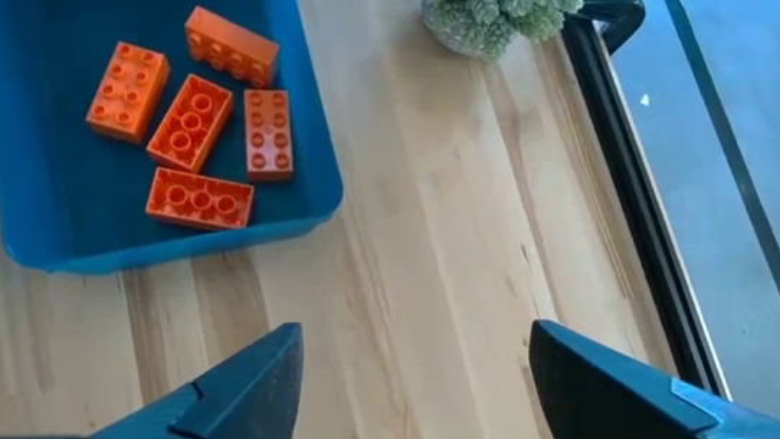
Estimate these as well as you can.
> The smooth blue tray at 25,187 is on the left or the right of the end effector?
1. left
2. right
1
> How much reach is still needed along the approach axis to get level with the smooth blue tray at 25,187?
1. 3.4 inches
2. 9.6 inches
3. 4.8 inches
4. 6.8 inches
4
